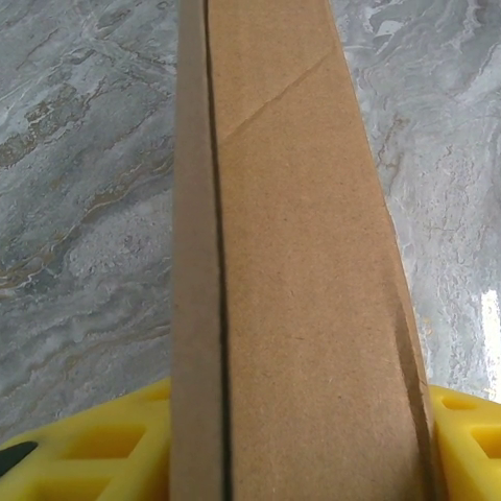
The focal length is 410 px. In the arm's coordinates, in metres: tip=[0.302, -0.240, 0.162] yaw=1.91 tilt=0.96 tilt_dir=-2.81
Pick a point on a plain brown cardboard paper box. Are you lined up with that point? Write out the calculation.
Plain brown cardboard paper box: at (301, 402)
Where the gripper would land, going straight down: (310, 405)
Offset right in the picture ~ -0.001 m
Offset up in the picture ~ -0.004 m
Picture right, in the arm's axes = (cos(yaw), sin(yaw)) = (cos(1.91), sin(1.91)) = (-0.333, 0.943)
Picture up, in the arm's axes = (-sin(yaw), cos(yaw)) = (-0.943, -0.333)
Move = offset right * picture right + offset up * picture up = -0.001 * (-0.333, 0.943) + (-0.004) * (-0.943, -0.333) = (0.004, 0.000) m
Goal = tip + move = (0.302, -0.240) + (0.004, 0.000) = (0.306, -0.240) m
Length of the move = sqrt(0.004**2 + 0.000**2) = 0.004 m
Lined up (within 0.02 m)? 0.004 < 0.02, so yes
